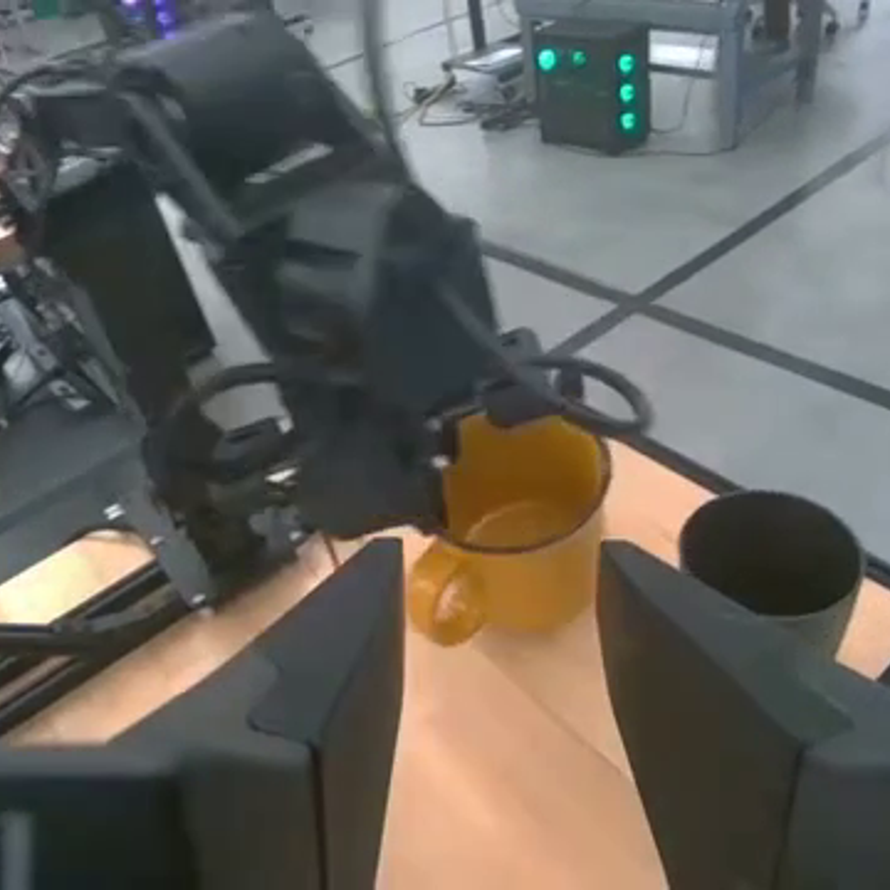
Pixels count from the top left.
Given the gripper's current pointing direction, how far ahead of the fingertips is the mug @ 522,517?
391 millimetres in the pointing direction.
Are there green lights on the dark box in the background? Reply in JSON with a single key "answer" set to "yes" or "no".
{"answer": "yes"}
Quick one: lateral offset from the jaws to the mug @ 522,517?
Roughly 43 millimetres right for the mug @ 522,517.
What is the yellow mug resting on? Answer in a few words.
a light wooden tabletop
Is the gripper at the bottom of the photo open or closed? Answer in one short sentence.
The gripper is open.
